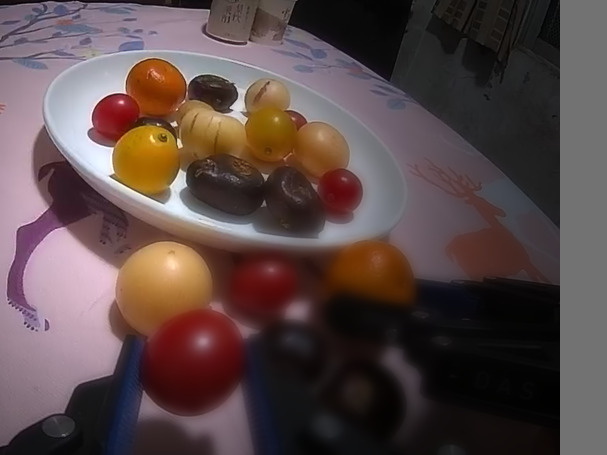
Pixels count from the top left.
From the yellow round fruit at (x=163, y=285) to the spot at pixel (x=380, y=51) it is 1824mm.
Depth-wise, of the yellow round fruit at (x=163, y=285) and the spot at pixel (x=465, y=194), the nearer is the yellow round fruit at (x=163, y=285).
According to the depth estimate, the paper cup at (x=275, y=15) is 581mm from the camera.
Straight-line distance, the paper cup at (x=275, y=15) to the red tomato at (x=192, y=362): 598mm.
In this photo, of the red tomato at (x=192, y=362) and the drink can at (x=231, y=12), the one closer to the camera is the red tomato.
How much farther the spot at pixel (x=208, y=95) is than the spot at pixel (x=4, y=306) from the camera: 179mm.
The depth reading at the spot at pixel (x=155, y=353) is 102mm.
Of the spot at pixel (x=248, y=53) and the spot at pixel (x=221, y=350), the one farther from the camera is the spot at pixel (x=248, y=53).
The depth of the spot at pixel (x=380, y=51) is 1715mm.
